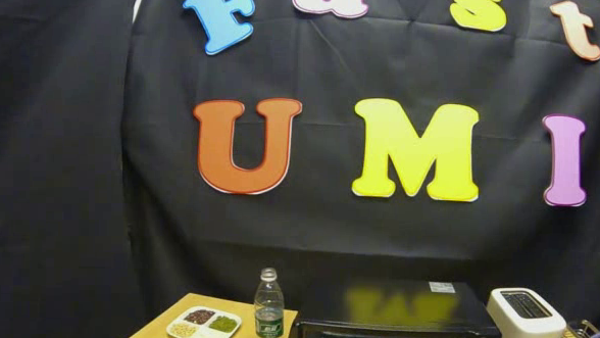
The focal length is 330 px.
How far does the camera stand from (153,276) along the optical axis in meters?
0.900

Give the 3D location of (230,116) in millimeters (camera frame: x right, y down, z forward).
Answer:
(-186, -163, 855)

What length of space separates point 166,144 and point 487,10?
104.6 centimetres

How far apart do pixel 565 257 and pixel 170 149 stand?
118.1 centimetres

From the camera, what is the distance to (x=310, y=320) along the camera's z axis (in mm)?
407

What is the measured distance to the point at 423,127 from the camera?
787mm

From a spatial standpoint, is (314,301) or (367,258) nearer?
(314,301)

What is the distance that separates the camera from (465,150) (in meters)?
0.761

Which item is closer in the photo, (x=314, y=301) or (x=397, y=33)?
(x=314, y=301)

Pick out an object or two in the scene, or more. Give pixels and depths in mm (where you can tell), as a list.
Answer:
- water bottle [267,314]
- divided snack plate [203,326]: 610 mm

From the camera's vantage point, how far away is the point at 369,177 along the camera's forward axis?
800mm

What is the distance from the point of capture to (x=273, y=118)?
84.2 cm

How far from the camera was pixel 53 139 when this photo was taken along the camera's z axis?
64.5 centimetres

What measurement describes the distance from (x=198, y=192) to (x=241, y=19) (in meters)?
0.583

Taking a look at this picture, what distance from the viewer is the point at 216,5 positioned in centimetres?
85.8

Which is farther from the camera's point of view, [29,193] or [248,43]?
[248,43]

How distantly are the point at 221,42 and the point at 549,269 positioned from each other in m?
1.181

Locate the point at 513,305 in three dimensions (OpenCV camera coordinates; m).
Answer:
(0.408, 0.274, 0.466)
